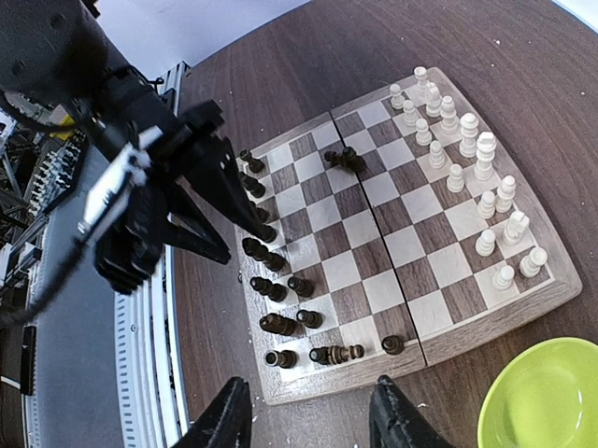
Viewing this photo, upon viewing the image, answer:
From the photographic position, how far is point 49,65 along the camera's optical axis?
97mm

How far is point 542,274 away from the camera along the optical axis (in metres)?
0.20

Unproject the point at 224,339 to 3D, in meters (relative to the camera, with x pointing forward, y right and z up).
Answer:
(0.319, -0.085, -0.127)

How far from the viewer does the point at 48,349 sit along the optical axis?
1.500 ft

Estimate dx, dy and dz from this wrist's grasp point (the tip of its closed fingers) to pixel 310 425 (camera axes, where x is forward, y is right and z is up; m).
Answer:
(0.155, 0.005, -0.130)

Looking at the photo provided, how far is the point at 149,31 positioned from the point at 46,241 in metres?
0.58

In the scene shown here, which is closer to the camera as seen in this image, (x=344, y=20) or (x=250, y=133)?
(x=250, y=133)

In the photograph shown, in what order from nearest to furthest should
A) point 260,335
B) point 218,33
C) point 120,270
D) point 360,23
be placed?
1. point 120,270
2. point 260,335
3. point 360,23
4. point 218,33

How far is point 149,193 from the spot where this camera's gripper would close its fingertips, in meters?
0.11

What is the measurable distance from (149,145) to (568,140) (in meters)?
0.38

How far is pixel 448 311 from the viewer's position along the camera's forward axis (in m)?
0.22

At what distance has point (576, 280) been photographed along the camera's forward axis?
0.18 m

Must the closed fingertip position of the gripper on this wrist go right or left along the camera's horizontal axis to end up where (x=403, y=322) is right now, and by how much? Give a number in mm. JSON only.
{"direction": "right", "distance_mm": 76}

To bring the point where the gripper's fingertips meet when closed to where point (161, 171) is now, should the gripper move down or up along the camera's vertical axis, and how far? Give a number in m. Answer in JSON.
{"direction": "up", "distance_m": 0.085}

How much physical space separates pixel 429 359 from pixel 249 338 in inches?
7.05

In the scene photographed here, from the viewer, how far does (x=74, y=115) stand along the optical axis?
0.16 meters

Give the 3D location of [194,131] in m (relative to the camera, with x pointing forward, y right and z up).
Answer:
(0.190, -0.070, 0.058)

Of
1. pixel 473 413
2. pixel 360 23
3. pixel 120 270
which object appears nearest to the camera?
pixel 120 270

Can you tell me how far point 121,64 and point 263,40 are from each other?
0.46 metres

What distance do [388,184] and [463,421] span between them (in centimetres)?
22.1

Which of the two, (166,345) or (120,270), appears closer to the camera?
(120,270)

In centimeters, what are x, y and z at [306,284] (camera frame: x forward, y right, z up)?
(27.1, 0.2, -5.4)

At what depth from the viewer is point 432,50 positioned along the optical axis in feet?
1.21

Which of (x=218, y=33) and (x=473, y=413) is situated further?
(x=218, y=33)

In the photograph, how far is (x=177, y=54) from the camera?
0.65 metres

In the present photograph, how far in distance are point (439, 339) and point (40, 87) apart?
298mm

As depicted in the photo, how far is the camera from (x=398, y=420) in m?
0.06
